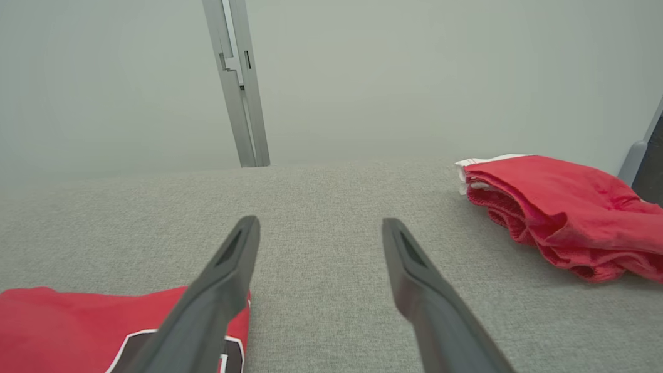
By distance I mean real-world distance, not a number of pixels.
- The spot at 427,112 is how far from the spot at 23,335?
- 75.3 cm
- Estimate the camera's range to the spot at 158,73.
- 66.1 cm
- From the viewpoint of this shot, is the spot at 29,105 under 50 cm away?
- no
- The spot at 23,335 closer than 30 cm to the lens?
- yes
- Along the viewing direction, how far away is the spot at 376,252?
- 27.3 cm
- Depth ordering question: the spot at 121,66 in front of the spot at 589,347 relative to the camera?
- no
